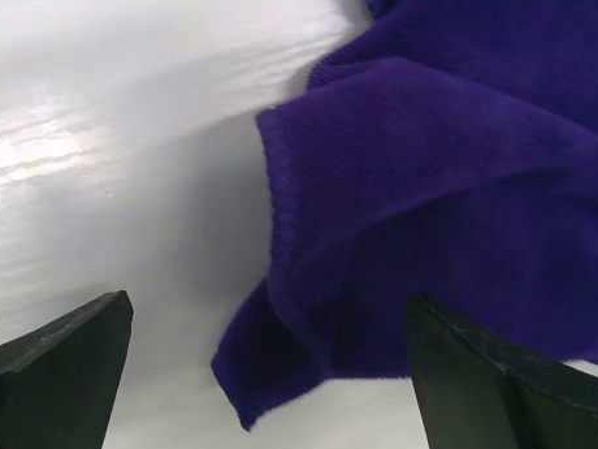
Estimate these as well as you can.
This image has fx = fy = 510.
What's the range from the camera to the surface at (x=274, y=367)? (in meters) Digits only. 0.161
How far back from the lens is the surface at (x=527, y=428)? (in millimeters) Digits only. 75
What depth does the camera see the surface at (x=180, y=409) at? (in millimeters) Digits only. 171
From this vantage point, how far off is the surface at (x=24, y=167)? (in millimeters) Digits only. 145
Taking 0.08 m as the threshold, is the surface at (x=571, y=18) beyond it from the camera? Yes
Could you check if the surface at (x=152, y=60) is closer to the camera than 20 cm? Yes
